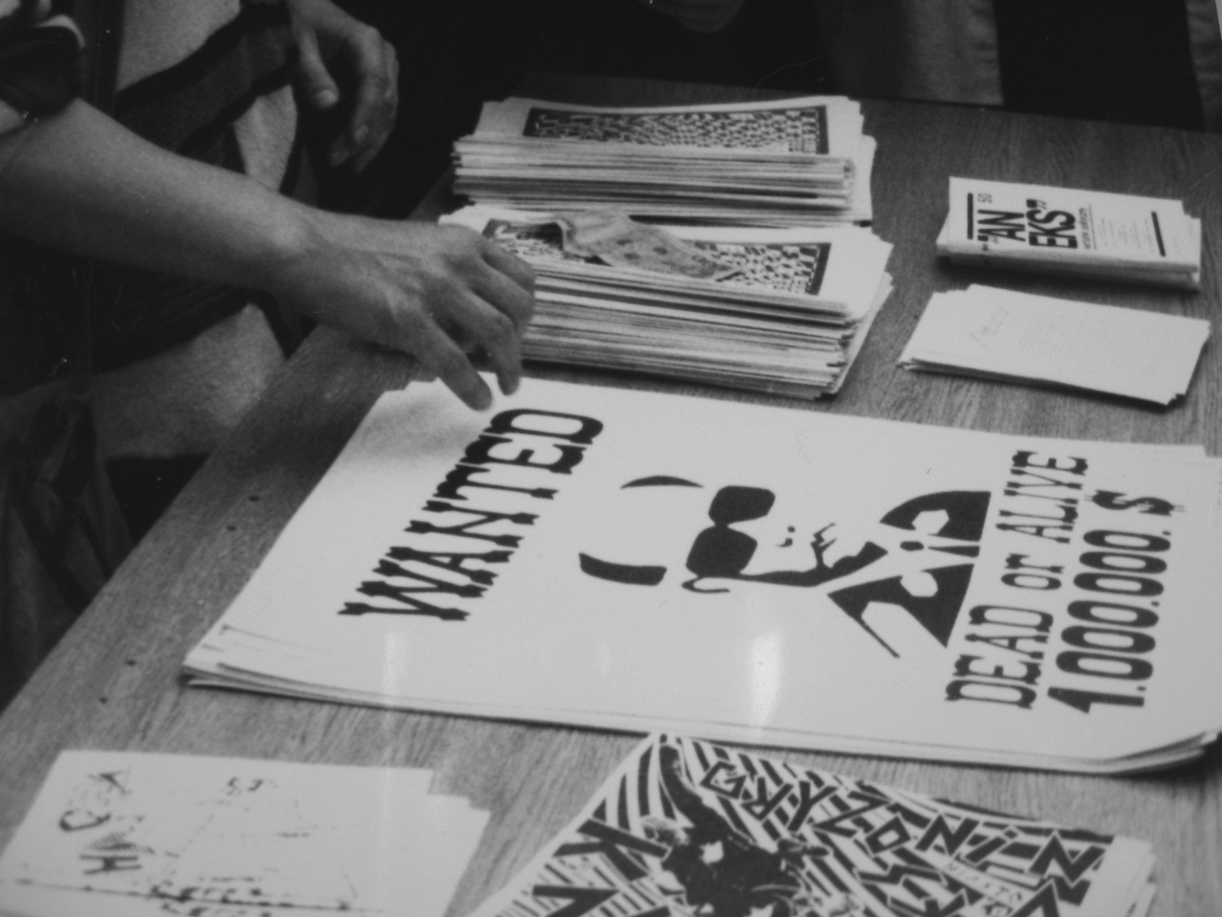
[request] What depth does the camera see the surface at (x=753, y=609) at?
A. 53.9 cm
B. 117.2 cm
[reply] B. 117.2 cm
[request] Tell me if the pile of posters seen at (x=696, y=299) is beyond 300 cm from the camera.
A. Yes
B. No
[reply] B. No
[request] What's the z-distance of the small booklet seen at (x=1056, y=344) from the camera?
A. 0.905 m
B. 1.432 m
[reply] B. 1.432 m
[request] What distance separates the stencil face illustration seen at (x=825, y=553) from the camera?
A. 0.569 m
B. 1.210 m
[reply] B. 1.210 m
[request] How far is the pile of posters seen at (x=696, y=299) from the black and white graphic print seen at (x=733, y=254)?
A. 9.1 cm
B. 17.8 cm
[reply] A. 9.1 cm
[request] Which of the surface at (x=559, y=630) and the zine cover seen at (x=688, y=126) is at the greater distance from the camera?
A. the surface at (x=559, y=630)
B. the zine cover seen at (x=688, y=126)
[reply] B. the zine cover seen at (x=688, y=126)
